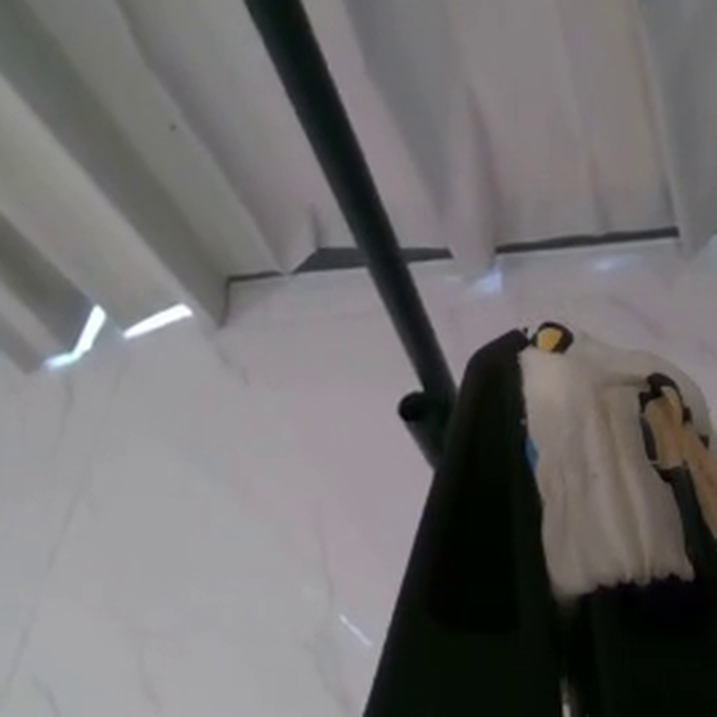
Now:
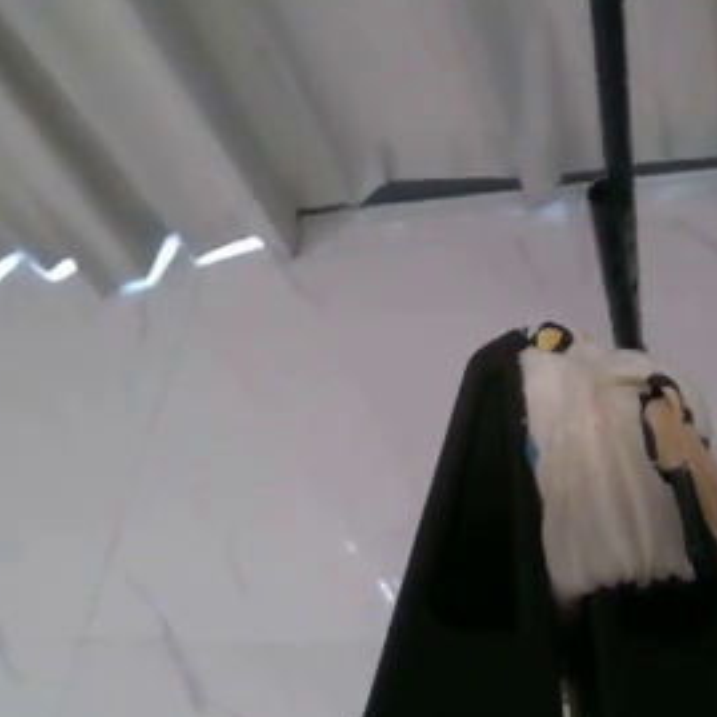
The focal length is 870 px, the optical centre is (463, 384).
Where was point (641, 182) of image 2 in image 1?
[577, 253]
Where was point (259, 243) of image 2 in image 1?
[188, 312]
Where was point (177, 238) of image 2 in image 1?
[101, 310]
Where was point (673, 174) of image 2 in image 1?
[610, 245]
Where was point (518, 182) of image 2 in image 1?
[450, 253]
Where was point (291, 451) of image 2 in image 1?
[206, 547]
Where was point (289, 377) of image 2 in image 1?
[208, 463]
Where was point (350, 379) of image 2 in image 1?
[270, 468]
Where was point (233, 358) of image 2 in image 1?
[153, 441]
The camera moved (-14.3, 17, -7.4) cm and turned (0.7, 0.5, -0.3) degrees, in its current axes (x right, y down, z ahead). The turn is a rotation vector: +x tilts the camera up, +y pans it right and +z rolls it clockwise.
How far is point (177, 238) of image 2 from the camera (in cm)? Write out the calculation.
Same point in image 1: (101, 310)
Lens distortion: small
Corrected for the turn = (101, 310) rotated by (-0.7, -0.5, 0.3) degrees = (93, 319)
Parallax in x = 93 - 177 = -84 px
Pixels from centre = 93 - 463 = -370 px
Depth = (focal length * move right - pixels from centre * move ahead) / parallax = (870 * (-14.3) - (-370) * (-7.4)) / (-84) = (-12441 - 2738) / (-84) = -15179 / (-84) = 180.7 cm
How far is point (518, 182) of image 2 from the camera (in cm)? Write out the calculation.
Same point in image 1: (450, 253)
Lens distortion: small
Corrected for the turn = (450, 253) rotated by (-0.7, -0.5, 0.3) degrees = (443, 264)
Parallax in y = 264 - 182 = 82 px
Pixels from centre = 264 - 384 = -120 px
Depth = (focal length * move down - pixels from centre * move ahead) / parallax = (870 * 17 - (-120) * (-7.4)) / 82 = (14790 - 888) / 82 = 13902 / 82 = 169.5 cm
